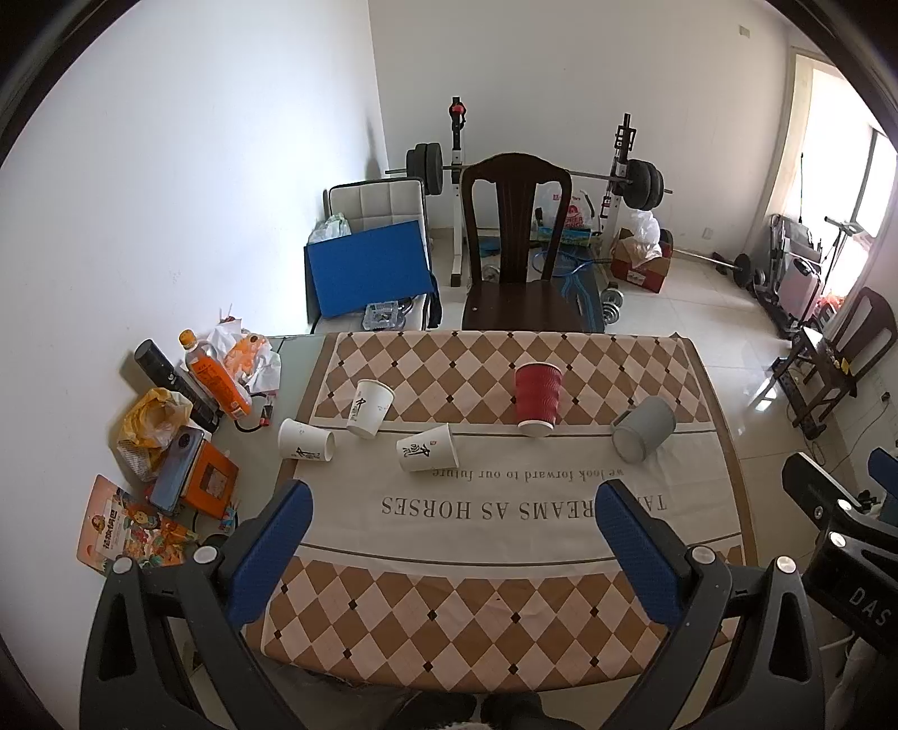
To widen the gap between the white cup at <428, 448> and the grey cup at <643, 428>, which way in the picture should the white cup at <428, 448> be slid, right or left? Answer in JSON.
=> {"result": "left"}
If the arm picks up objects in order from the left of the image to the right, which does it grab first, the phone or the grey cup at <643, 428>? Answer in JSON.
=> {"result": "the phone"}
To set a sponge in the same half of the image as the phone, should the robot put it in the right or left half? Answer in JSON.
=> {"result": "left"}
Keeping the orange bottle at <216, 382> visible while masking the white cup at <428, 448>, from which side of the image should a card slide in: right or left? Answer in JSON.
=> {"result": "right"}
